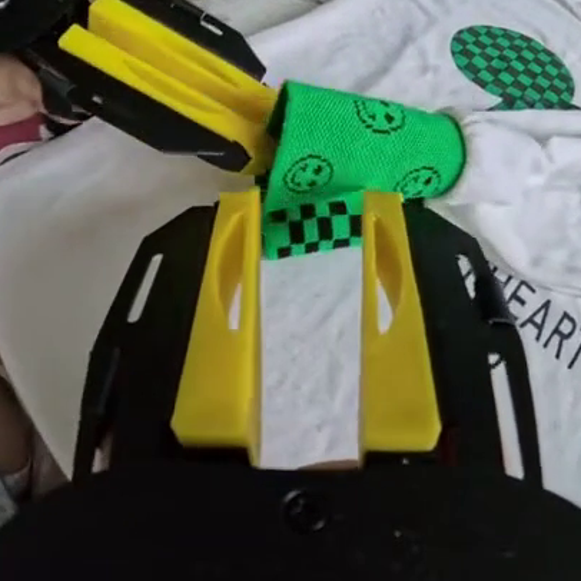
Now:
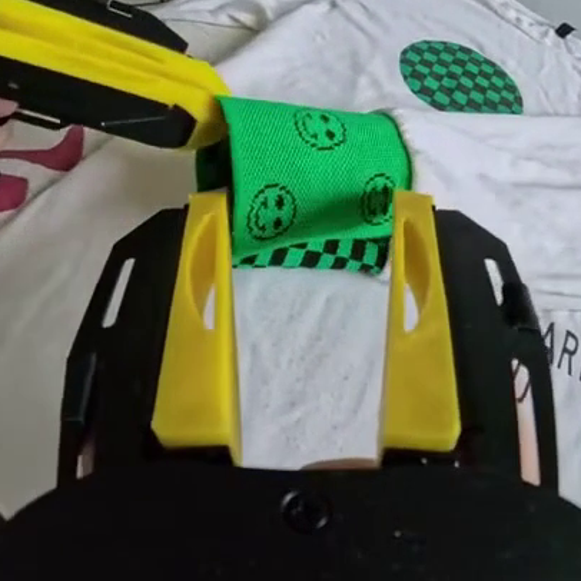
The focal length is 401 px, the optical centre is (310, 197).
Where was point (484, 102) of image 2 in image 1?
[532, 86]
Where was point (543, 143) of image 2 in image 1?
out of view
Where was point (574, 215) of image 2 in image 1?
out of view
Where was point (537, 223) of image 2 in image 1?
[557, 201]
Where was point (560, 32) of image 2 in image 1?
out of view
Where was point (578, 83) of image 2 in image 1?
out of view
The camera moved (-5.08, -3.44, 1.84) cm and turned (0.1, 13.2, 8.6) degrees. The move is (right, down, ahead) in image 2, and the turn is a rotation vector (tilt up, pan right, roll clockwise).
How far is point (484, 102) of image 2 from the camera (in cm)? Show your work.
In image 1: (532, 86)
Lens distortion: too large to triangulate
Estimated depth ≈ 32.4 cm
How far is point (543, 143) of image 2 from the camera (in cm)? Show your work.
In image 1: out of view, so can't triangulate
Estimated depth ≈ 30.1 cm
